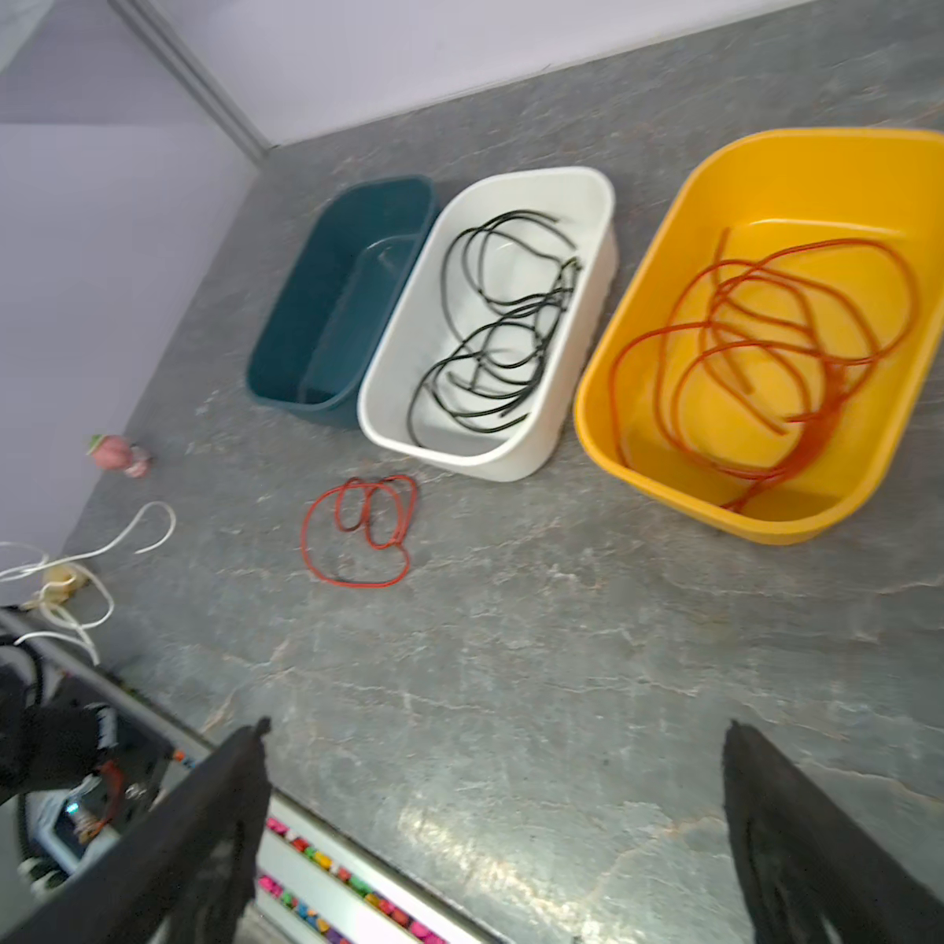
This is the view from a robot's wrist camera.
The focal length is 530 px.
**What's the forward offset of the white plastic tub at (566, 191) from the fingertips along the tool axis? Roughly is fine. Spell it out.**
Forty-one centimetres

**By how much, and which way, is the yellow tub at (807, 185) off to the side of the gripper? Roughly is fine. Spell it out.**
Right twenty-two centimetres

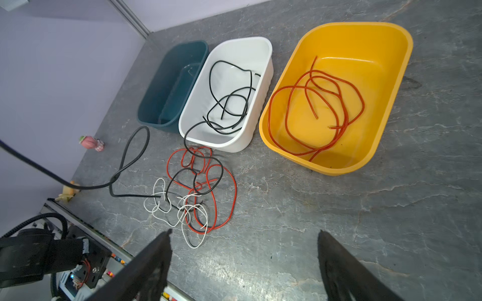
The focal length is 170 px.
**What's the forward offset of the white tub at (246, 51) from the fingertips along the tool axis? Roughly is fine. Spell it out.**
Thirty-nine centimetres

